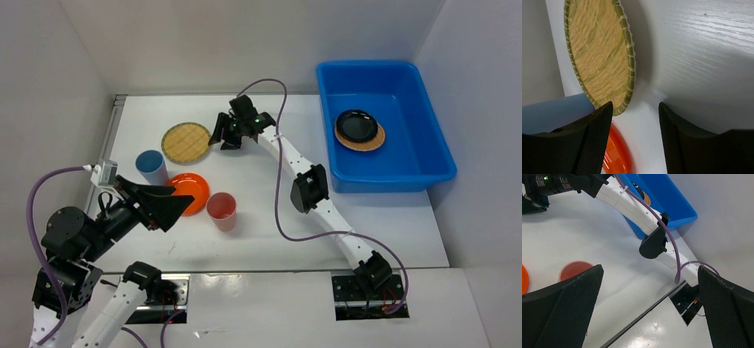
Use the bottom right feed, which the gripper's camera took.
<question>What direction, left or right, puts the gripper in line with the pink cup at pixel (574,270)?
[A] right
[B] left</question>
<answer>B</answer>
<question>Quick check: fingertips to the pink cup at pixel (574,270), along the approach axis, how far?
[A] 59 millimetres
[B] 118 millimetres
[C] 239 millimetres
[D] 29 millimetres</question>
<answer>B</answer>
